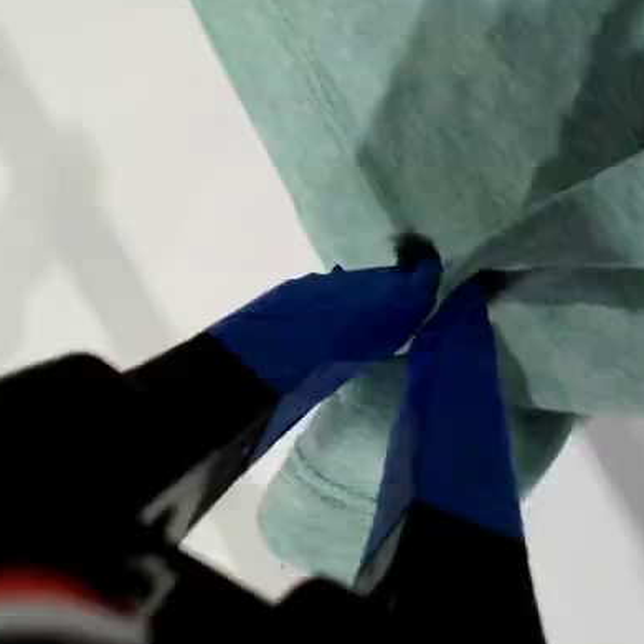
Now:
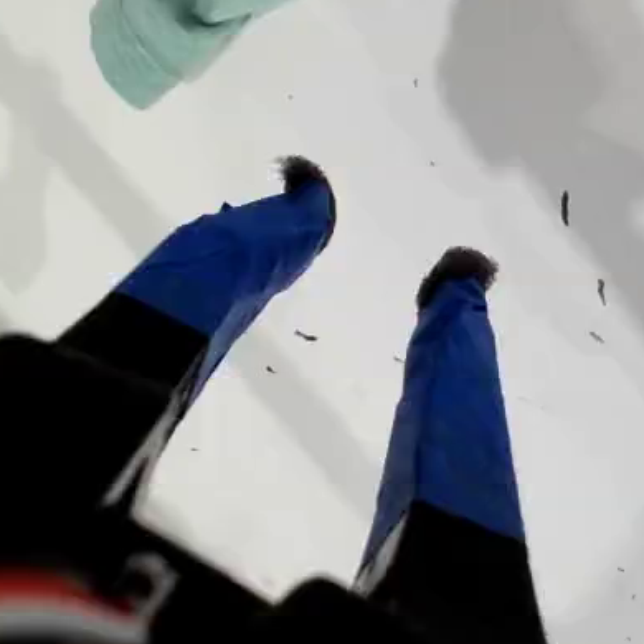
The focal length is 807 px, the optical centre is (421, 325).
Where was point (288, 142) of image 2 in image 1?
hidden
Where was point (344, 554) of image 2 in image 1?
out of view
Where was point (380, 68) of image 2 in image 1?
[615, 470]
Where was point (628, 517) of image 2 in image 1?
out of view
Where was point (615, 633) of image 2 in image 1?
out of view
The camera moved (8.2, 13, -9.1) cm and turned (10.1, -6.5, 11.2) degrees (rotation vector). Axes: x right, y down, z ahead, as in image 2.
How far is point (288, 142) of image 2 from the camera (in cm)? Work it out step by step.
Match in image 1: hidden, so can't triangulate
Estimated depth ~ 28.3 cm
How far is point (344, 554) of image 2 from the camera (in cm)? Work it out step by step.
Match in image 1: out of view, so can't triangulate
Estimated depth ~ 36.9 cm
